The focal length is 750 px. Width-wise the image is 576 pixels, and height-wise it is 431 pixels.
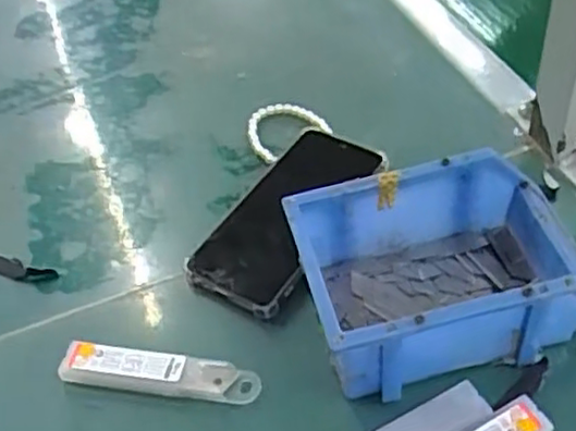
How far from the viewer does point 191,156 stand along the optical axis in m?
0.618

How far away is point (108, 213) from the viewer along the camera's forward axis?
1.904ft

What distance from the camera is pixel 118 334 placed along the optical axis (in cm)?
51.2

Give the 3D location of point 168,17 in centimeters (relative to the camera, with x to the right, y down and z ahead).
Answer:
(-12.1, -20.0, 75.9)

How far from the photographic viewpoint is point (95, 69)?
2.309 feet

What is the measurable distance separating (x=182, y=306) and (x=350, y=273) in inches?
4.66

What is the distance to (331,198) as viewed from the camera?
0.470 m

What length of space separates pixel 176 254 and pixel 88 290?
0.217 ft

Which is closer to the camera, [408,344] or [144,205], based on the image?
[408,344]

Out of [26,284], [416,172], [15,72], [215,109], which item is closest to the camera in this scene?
[416,172]

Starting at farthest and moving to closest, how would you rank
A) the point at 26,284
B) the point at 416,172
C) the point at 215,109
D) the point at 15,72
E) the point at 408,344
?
the point at 15,72 → the point at 215,109 → the point at 26,284 → the point at 416,172 → the point at 408,344

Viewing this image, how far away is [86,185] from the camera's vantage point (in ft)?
1.964

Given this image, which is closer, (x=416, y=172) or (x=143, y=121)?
(x=416, y=172)

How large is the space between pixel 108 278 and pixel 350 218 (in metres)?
0.182

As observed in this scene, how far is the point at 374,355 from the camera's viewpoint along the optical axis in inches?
16.03

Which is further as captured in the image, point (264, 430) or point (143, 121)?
point (143, 121)

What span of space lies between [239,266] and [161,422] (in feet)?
0.382

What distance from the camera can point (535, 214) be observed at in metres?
0.484

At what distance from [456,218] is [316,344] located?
0.421ft

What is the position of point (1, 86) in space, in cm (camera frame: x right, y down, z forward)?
(-26.5, -12.0, 70.0)

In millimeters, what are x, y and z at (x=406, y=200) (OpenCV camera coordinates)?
(77, -10, 485)

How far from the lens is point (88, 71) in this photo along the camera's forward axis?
2.308 feet

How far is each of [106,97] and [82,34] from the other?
11.0 cm
